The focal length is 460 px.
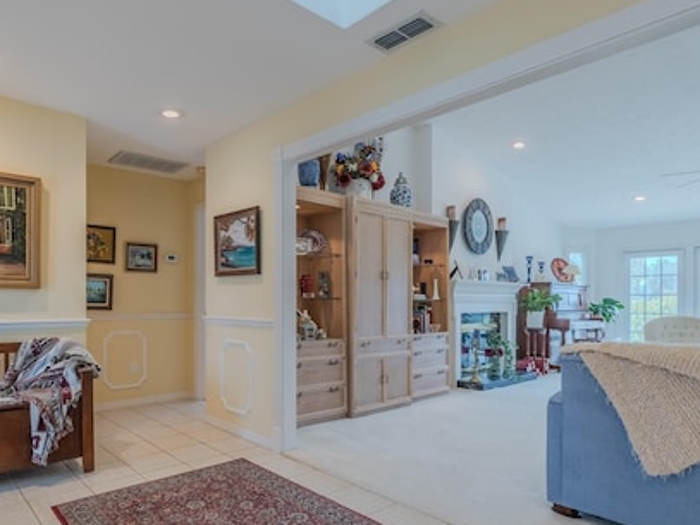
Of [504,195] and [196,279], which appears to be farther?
[504,195]

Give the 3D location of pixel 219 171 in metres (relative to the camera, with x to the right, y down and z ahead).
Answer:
(-1.19, -0.81, 4.06)

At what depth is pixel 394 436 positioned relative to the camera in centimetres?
383

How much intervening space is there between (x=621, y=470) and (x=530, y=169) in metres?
5.65

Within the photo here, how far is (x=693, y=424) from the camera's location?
7.04ft

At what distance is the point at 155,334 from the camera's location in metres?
4.76

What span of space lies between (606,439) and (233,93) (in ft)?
9.77

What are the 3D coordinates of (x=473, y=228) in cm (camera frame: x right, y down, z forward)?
(161, -44, 673)

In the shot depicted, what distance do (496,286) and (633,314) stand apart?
4.53 metres

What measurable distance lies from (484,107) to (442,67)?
10.3 feet

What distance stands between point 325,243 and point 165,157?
1.77m

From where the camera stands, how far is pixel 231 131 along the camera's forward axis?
153 inches

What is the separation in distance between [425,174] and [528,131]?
4.13ft

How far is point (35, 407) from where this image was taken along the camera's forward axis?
2.45 meters

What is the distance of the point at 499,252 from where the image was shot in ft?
23.8

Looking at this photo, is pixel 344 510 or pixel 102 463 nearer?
pixel 344 510

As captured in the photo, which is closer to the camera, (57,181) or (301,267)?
(57,181)

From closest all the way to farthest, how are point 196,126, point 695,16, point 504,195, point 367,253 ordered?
point 695,16, point 196,126, point 367,253, point 504,195

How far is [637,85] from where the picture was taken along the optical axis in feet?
15.8

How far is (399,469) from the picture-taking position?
10.1ft

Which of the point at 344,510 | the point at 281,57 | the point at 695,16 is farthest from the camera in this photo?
the point at 281,57

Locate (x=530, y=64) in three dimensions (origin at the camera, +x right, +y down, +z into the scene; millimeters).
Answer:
(764, -861, 2260)

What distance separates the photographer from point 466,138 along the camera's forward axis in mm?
6468
